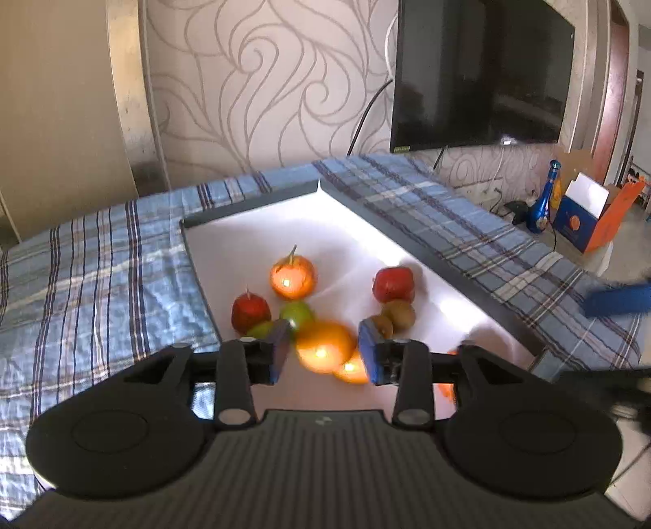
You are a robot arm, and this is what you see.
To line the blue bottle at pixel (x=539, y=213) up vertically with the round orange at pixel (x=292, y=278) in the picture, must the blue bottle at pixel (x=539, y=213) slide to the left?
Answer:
yes
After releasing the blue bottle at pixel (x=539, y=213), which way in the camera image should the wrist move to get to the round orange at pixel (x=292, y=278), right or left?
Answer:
left
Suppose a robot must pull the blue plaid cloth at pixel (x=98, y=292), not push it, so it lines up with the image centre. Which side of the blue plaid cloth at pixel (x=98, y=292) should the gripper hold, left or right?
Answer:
right
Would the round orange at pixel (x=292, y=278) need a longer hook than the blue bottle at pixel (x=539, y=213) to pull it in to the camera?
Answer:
no
